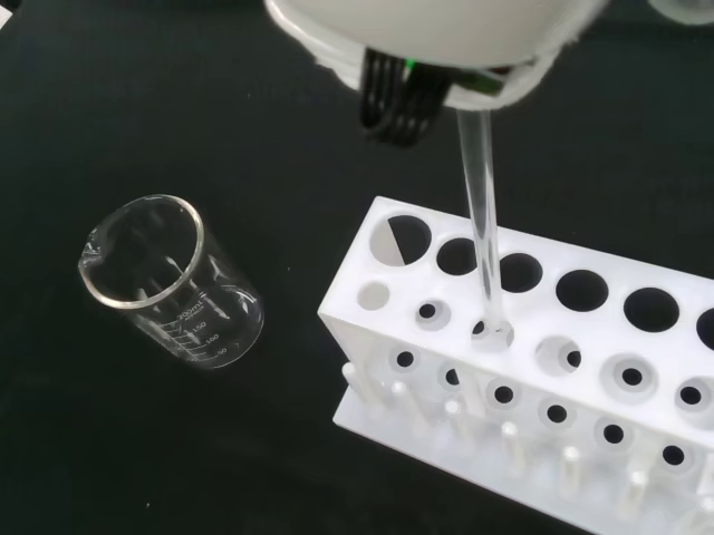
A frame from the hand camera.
Query: The point at (589, 91) is how far from the point at (97, 478) in metres? Answer in JSON.
Result: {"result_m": 0.401}
Query: What's the distance from my viewpoint to the point at (589, 91) in metres? Answer in JSON.
Result: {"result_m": 0.465}
Query: Which sits further from the lens, the point at (201, 176) or the point at (152, 389)? Answer in JSON.
Result: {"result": "point at (201, 176)"}
